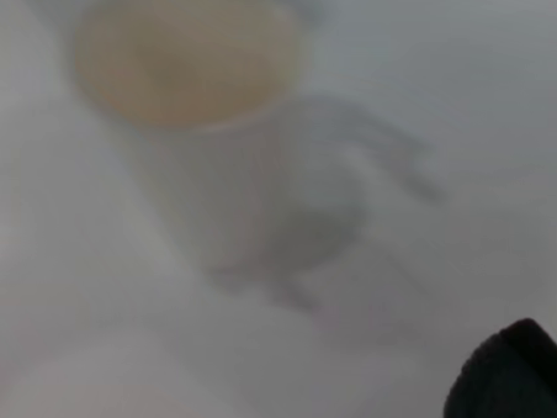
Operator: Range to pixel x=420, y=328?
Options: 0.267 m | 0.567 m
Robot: 0.267 m
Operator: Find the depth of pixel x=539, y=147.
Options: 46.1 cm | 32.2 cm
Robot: 32.2 cm
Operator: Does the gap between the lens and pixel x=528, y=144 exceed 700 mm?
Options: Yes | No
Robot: No
